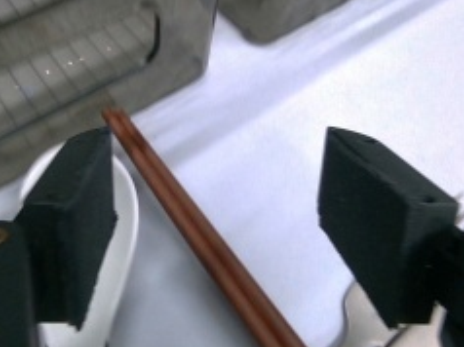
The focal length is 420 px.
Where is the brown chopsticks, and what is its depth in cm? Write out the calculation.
Position in the image: (207, 244)
Edges: (193, 253), (218, 233)
Size in the image = √((218 − 193)² + (253 − 233)²) = 32 px
Real size ≈ 1.1 cm
Distance from the camera = focal length × real size / size in the image = 420 × 1.1 / 32 = 14.4 cm
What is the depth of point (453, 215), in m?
0.069
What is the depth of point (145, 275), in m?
0.152
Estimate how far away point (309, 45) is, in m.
0.220
